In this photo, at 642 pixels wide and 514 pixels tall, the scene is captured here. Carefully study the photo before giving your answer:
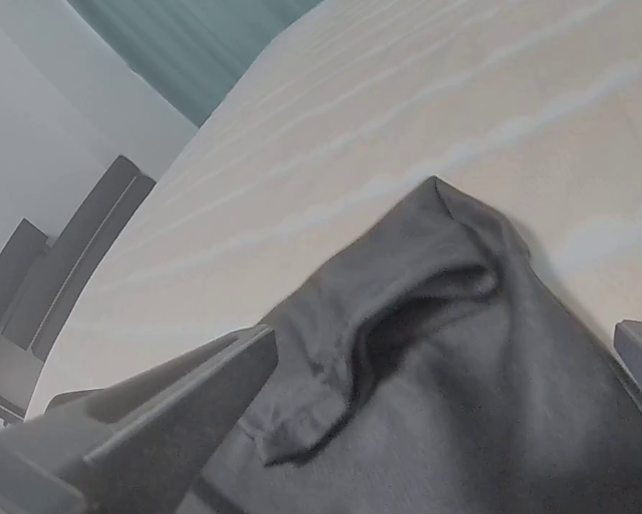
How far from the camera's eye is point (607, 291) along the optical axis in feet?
0.309

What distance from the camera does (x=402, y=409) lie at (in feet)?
0.433

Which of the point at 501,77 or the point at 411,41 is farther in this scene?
the point at 411,41

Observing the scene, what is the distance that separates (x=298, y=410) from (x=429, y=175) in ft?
0.423

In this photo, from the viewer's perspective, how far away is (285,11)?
1.517 m

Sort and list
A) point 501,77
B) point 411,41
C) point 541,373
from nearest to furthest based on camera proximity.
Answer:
point 541,373 → point 501,77 → point 411,41

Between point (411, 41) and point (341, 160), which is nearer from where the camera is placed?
point (341, 160)

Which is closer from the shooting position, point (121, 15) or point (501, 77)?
point (501, 77)

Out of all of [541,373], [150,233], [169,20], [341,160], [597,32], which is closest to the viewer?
[541,373]

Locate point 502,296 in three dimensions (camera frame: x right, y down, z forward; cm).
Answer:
(6.1, 1.6, 12.1)

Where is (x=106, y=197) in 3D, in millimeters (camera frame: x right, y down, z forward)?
(-1289, -279, 2173)

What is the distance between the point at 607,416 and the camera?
3.02 inches

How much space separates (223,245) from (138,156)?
2.259m

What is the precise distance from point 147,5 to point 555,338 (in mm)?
2357

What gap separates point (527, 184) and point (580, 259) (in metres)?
0.044

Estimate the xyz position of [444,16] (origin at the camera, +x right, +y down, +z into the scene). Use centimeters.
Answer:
(10.8, -22.5, 28.9)

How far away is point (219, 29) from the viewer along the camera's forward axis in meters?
1.732

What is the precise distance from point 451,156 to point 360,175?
73 millimetres

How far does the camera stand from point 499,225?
12.8cm

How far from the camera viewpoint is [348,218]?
0.223m

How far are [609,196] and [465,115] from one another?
107 mm

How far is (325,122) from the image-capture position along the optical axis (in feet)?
1.111

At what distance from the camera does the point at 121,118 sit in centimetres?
217.7
